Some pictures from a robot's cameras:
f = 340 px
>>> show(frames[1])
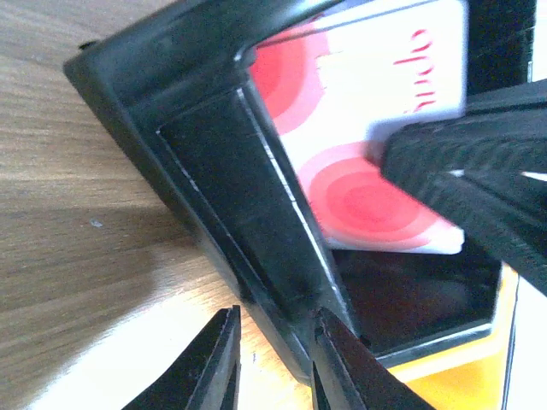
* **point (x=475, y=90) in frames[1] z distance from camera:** 7.3 in
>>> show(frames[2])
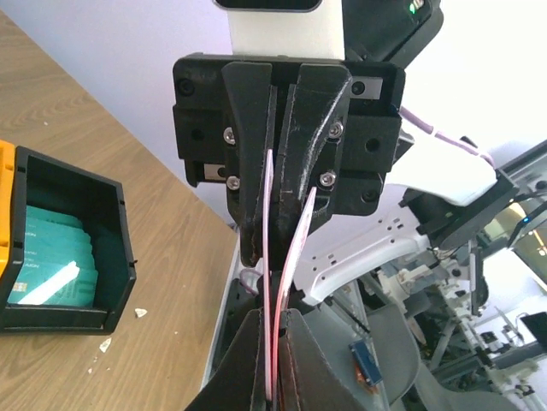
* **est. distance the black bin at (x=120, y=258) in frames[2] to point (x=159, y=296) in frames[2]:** 5.0 in
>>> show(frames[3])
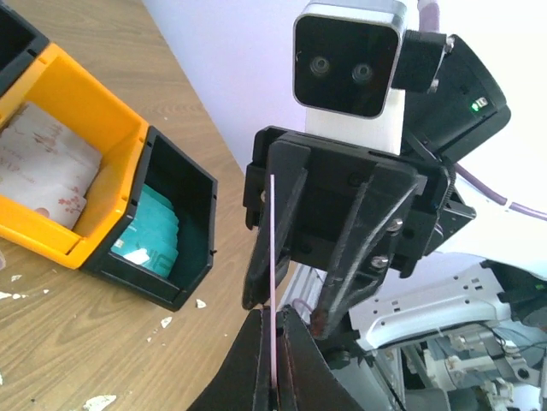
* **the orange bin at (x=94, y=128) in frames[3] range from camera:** 14.9 in
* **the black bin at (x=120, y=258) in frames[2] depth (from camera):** 14.8 in
